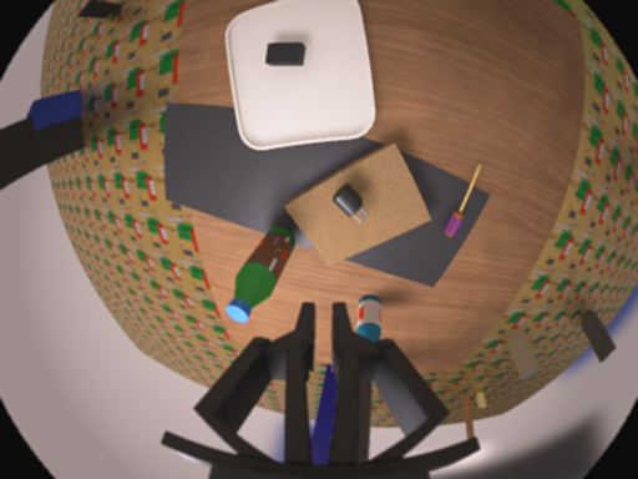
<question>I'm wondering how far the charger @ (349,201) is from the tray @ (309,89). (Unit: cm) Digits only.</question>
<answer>16.7</answer>
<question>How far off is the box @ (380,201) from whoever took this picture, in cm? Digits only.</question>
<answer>29.6</answer>
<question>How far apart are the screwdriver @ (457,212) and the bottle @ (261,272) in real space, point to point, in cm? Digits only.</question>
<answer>30.2</answer>
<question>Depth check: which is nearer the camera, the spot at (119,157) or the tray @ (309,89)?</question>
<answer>tray @ (309,89)</answer>
